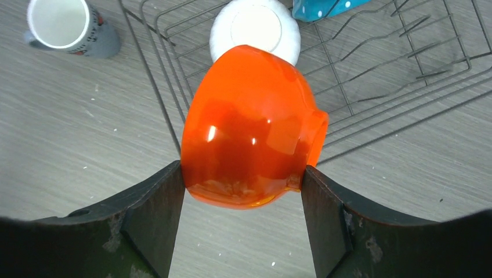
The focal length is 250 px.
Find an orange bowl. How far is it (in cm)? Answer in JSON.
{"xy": [257, 123], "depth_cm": 12.1}
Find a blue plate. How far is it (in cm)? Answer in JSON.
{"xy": [306, 15], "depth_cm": 29.4}
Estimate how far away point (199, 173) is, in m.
0.128
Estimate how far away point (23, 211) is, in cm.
37.3
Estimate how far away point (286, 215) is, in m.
0.368
